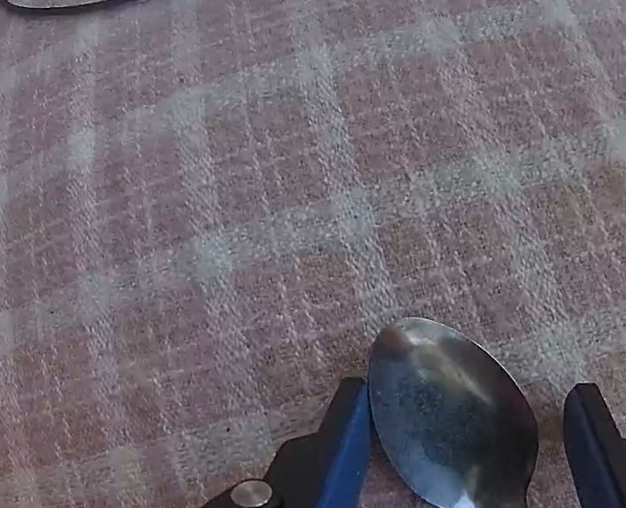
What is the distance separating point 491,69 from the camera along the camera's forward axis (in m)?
0.146

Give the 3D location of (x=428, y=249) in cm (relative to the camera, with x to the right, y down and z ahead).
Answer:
(2.9, -0.1, 13.5)

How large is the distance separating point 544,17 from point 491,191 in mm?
65

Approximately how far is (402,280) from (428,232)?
0.014 meters

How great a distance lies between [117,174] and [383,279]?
0.289 ft

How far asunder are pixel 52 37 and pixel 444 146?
0.159m

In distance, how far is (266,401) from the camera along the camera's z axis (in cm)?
13.3

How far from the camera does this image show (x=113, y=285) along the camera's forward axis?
0.150 metres

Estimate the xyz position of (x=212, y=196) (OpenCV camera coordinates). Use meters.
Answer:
(-0.029, -0.016, 0.151)

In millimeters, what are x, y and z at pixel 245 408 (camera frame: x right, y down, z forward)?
(-18, 38, 133)

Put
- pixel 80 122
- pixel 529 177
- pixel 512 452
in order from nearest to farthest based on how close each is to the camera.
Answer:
pixel 512 452 < pixel 529 177 < pixel 80 122

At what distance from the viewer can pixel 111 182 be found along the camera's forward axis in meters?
0.160

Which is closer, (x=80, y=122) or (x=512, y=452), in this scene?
(x=512, y=452)

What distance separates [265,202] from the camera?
147 millimetres

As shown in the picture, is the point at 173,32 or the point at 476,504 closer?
the point at 476,504

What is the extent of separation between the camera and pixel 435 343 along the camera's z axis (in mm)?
123

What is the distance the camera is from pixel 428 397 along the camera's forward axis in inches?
4.63

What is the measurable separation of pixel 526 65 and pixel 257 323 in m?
0.105

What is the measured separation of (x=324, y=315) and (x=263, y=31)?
0.304ft

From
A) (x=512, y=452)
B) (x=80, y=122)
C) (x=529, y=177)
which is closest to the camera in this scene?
(x=512, y=452)

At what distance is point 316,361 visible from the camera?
133 millimetres

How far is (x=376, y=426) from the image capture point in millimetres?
120
